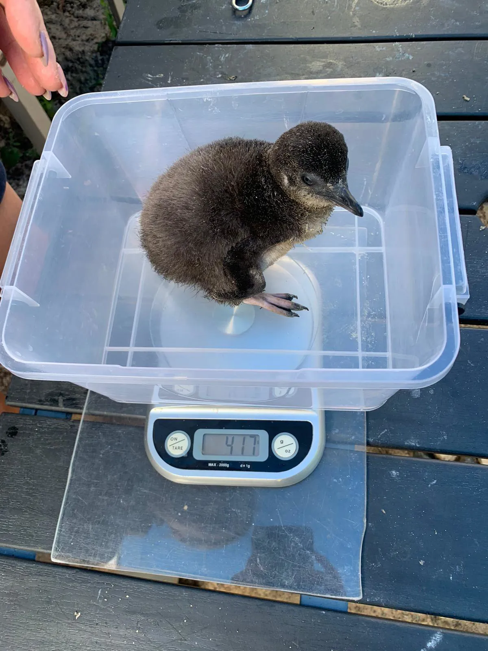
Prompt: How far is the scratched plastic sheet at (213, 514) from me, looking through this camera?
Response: around 42.8 centimetres

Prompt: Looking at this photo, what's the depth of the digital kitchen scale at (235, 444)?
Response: around 43.6 centimetres

